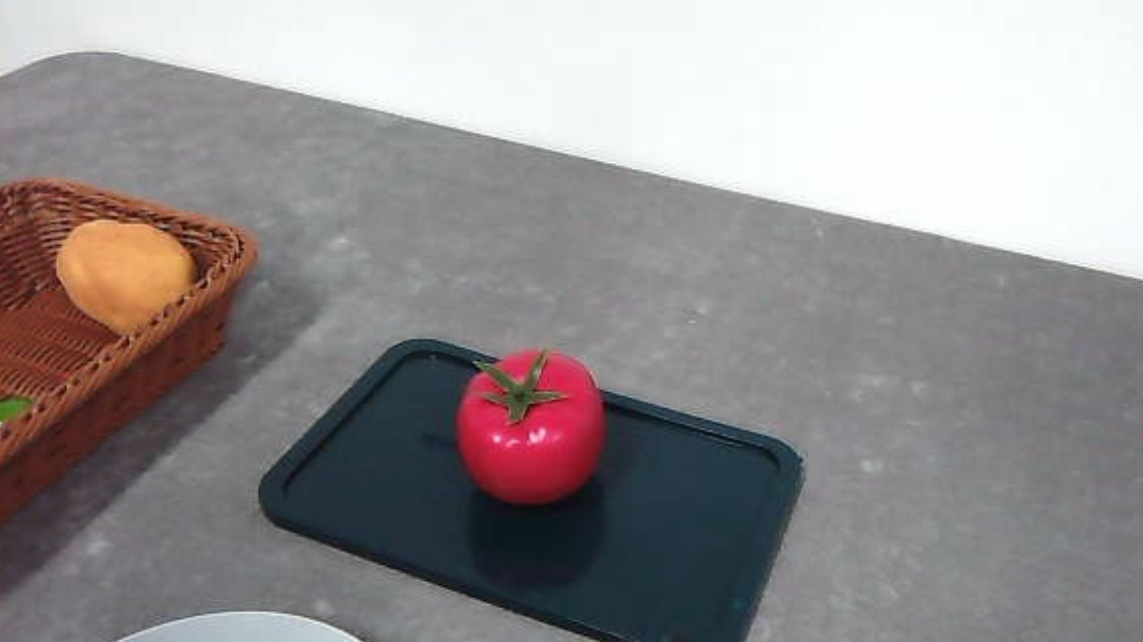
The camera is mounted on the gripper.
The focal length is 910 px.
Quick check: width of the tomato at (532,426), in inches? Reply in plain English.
The real width of the tomato at (532,426) is roughly 3.0 in.
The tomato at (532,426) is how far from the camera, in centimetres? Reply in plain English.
Measured from the camera, the tomato at (532,426) is 45.3 cm away.
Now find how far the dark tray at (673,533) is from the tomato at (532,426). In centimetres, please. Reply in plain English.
The estimated distance from the dark tray at (673,533) to the tomato at (532,426) is 9.6 cm.
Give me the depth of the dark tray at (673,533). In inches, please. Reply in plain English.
The dark tray at (673,533) appears at a camera distance of 19.0 in.
